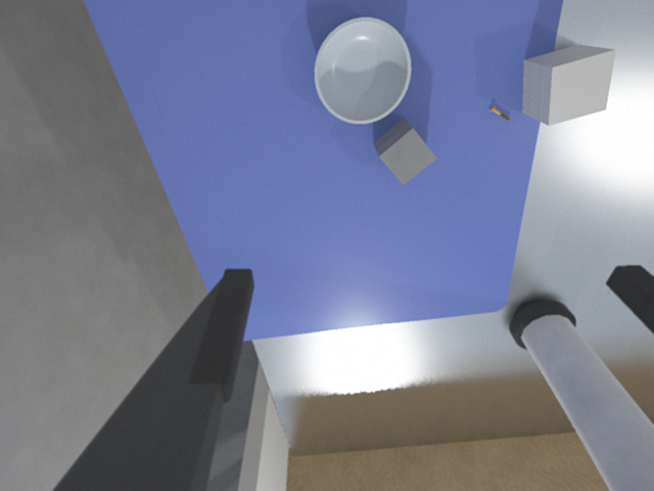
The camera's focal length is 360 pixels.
the spot at column 557, row 472 ↔ the bowl at column 363, row 71 distance ... 79.6 centimetres.
line length the bolt at column 499, row 113 to the block at column 404, row 151 ... 11.4 centimetres.
the spot at column 496, row 204–the spot at column 431, row 96 distance ... 15.9 centimetres.
measured depth of the bowl at column 363, row 71 ... 34.7 centimetres.
